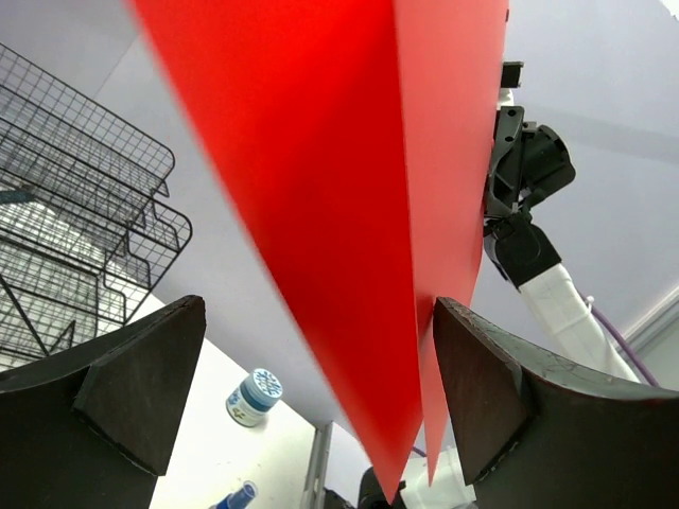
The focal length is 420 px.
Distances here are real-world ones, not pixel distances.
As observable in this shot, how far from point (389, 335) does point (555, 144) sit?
0.401 m

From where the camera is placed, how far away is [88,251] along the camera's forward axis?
2.401 ft

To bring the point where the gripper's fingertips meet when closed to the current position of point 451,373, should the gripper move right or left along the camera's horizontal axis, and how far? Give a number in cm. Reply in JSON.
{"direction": "right", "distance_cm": 4.1}

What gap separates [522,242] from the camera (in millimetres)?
447

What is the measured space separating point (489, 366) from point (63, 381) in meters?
0.086

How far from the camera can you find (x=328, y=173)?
10.8cm

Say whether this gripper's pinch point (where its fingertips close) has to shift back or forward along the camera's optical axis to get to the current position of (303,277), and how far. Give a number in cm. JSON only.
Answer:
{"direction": "back", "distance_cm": 2.6}

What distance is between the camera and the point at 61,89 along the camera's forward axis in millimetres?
663

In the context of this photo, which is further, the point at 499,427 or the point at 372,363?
the point at 372,363

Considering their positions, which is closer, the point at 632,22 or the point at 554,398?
the point at 554,398

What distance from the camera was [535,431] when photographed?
73mm

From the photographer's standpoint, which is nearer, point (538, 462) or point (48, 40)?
point (538, 462)

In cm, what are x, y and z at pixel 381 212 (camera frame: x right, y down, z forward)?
(1.4, -1.2, 11.3)

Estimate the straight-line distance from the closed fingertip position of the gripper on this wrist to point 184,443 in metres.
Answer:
0.502

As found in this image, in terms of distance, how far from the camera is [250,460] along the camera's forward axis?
2.015ft

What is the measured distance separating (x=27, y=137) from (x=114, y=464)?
0.756 metres

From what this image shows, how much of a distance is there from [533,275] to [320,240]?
0.407 meters

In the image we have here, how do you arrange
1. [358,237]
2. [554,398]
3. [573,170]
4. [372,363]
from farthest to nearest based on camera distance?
[573,170] → [372,363] → [358,237] → [554,398]

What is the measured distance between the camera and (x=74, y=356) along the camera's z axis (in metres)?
0.089

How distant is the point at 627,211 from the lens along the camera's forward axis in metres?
0.730

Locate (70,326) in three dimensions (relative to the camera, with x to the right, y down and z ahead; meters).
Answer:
(-0.351, 0.091, 0.554)

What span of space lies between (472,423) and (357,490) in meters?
0.732

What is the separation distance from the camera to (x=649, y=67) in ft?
2.222

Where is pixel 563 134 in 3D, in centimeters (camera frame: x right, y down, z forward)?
(39.6, -21.2, 70.4)

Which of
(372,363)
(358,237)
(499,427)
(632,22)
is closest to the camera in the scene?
(499,427)

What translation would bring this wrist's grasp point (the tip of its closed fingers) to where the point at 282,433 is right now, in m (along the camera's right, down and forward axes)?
(-0.079, 0.286, 0.570)

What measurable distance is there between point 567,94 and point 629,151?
0.486 feet
